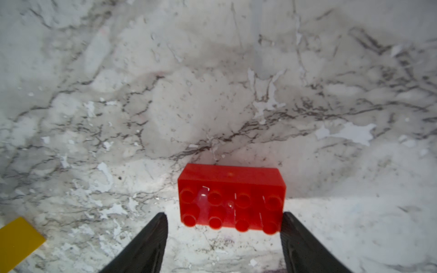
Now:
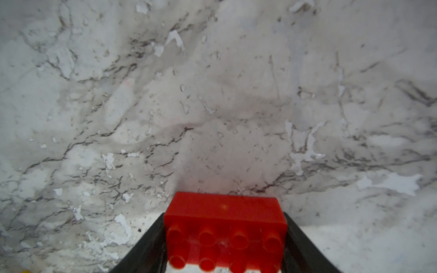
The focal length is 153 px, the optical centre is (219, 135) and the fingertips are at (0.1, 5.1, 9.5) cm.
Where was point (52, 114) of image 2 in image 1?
[37, 63]
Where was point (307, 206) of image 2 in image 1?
[270, 155]
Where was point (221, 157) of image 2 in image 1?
[191, 106]
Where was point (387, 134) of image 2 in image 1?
[342, 83]
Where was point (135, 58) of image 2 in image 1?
[109, 6]
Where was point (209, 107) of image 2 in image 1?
[178, 55]
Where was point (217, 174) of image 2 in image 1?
[187, 123]
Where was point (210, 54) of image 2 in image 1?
[177, 1]
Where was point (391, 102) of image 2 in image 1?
[345, 50]
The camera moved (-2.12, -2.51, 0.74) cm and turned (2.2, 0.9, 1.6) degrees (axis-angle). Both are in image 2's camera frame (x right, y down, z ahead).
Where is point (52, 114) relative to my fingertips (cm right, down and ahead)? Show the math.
Same point in image 1: (37, 63)
Lens distortion: small
Without the rotation = (37, 63) rotated by (-2.2, -0.9, -1.6) degrees = (32, 74)
Parallax in y = 74 - 114 = -40 px
Pixels from centre = 74 - 135 = -61 px
Depth = (focal length · move down - pixels from centre · move ahead) / parallax = (153 · (-2.51) - (-61) · 0.74) / (-40) = (-384.03 - (-45.14)) / (-40) = -338.89 / (-40) = 8.5 cm
Right of the camera = (x - centre x) · depth / focal length = (52 - 219) · 8.5 / 153 = -9.3 cm
Down from the camera = (y - centre y) · depth / focal length = (114 - 135) · 8.5 / 153 = -1.2 cm
Offset = (right, down, depth) - fingertips = (-9.3, -1.2, 8.5) - (0.1, 5.1, 9.5) = (-9.4, -6.3, -1.0) cm
Between the fingers? no
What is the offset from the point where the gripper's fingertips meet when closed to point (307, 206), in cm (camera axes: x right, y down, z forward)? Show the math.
Same point in image 1: (270, 155)
Lens distortion: small, but non-square pixels can throw off triangulation
Estimated depth ≈ 9.3 cm
Right of the camera ≈ 5.3 cm
Down from the camera ≈ 4.0 cm
Offset = (right, down, depth) - fingertips = (5.3, 4.0, 9.3) - (0.1, 5.1, 9.5) = (5.2, -1.1, -0.2) cm
Between the fingers? no
